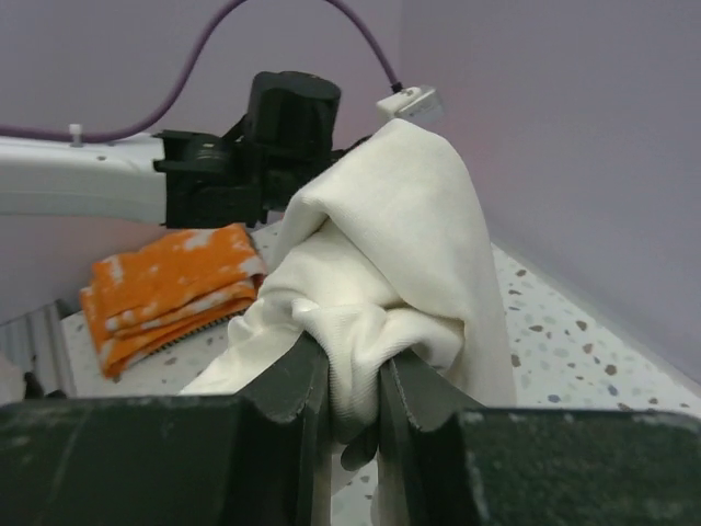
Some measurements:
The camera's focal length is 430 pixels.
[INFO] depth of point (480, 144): 74.3 centimeters
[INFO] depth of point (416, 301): 11.5 centimeters
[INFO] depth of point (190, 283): 68.2 centimeters
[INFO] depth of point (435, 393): 7.8 centimeters
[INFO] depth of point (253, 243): 81.4 centimeters
